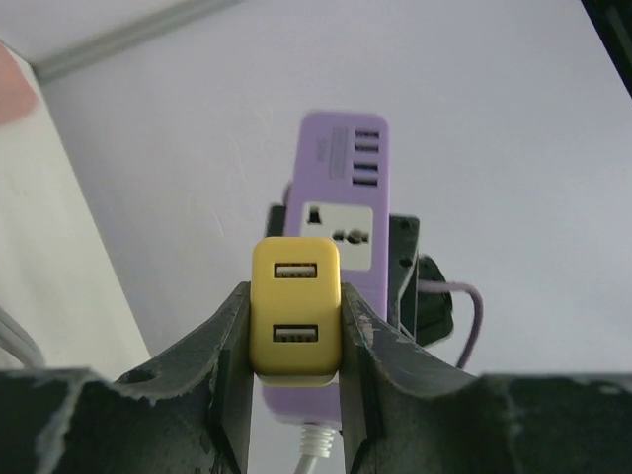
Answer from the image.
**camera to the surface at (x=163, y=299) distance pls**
~709 mm.

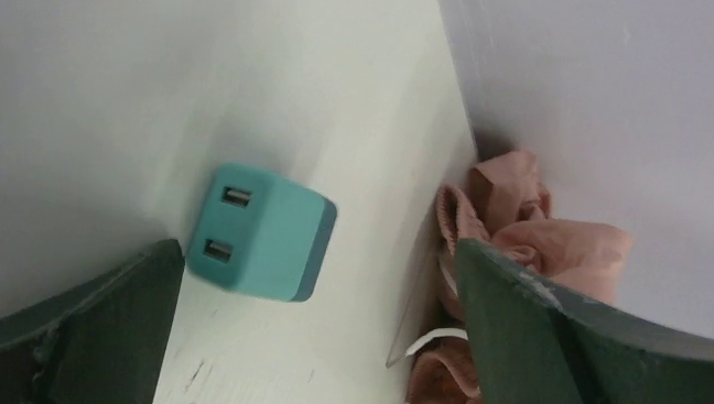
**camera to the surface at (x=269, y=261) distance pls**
~150 mm.

